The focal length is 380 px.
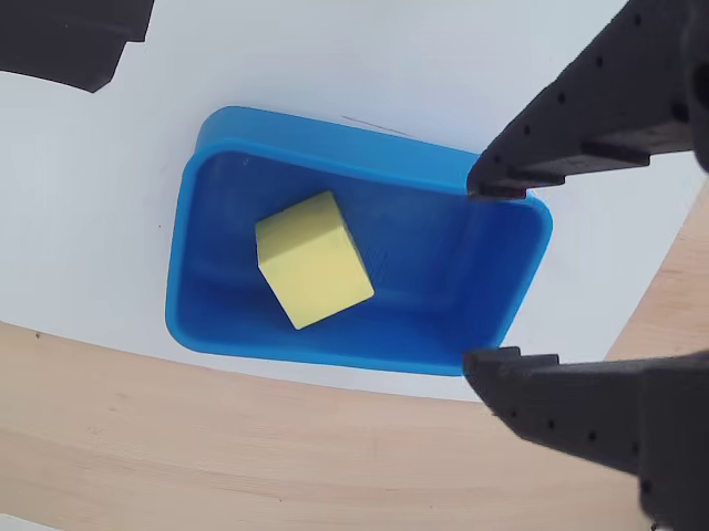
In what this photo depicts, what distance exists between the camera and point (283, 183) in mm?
290

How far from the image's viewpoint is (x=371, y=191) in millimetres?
298

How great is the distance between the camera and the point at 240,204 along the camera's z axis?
294mm

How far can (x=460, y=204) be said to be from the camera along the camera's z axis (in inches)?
12.13

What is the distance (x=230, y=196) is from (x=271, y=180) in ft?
0.109

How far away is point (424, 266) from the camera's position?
1.084ft

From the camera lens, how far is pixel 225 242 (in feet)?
1.002

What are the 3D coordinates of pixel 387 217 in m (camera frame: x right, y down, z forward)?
(0.051, -0.059, 0.308)

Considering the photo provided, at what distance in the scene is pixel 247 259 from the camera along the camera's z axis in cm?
31.3

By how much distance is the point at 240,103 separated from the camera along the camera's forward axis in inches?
10.79

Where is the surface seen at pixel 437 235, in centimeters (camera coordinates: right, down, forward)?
(9.4, -4.6, 31.9)

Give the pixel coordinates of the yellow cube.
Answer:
(314, 259)
